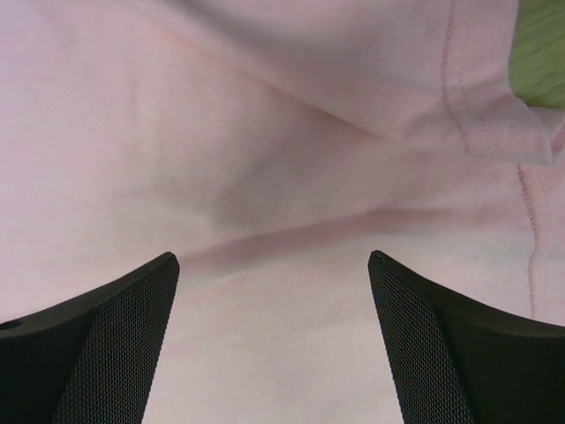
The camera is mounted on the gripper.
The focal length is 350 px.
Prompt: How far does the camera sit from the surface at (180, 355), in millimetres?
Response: 223 millimetres

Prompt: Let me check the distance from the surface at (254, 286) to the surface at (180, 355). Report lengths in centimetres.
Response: 7.9 centimetres

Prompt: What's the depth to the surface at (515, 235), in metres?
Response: 0.162 metres

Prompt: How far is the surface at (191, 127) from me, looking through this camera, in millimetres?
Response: 157 millimetres

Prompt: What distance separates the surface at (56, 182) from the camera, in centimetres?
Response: 17.6 centimetres

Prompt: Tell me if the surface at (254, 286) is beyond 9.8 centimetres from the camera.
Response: Yes

